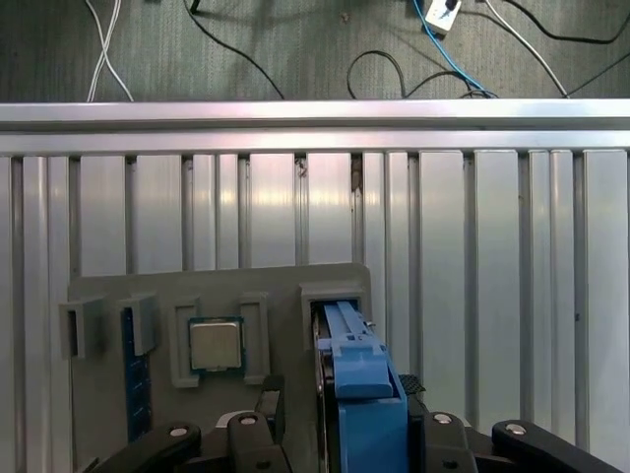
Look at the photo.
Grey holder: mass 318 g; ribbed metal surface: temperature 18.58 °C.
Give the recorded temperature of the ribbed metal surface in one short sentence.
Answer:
The ribbed metal surface's temperature is 18.58 °C.
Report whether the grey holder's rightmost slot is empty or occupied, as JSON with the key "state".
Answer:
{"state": "occupied"}
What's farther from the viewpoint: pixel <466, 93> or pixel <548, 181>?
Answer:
pixel <466, 93>
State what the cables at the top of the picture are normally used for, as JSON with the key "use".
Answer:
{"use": "carrying electrical power or data between devices"}
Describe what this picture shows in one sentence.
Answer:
A robot's black gripper is over a grey holder containing a square silver chip and blue parts, on a ribbed metal surface with cables on the floor beyond it.
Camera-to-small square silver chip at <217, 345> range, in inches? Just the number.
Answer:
10
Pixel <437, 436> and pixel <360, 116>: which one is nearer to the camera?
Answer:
pixel <437, 436>
